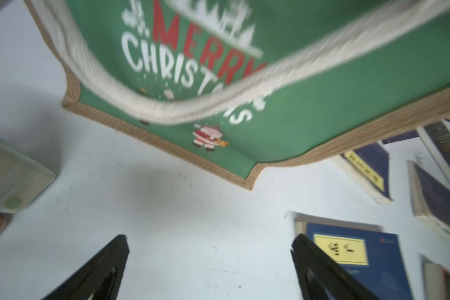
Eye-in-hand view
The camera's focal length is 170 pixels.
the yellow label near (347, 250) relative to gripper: Right 7.5 inches, down 5.4 inches, forward 3.3 inches.
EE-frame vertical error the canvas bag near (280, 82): Up 2.9 inches.
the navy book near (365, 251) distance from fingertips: 11.0 inches.
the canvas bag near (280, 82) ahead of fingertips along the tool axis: 1.9 inches.
